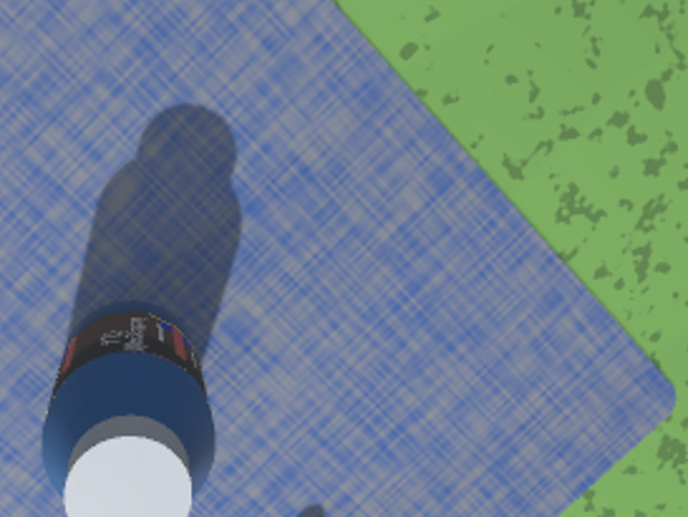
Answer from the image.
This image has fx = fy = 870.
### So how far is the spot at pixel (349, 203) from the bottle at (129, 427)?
approximately 4.8 in

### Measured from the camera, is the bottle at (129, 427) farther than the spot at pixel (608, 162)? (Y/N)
N

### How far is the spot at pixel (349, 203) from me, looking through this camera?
approximately 11.6 in

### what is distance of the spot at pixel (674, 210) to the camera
approximately 12.8 in

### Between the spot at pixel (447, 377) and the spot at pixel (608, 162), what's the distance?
approximately 3.6 in

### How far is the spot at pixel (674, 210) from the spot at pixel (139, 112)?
approximately 7.5 in

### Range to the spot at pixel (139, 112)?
approximately 10.7 in

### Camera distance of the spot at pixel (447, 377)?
approximately 12.5 in

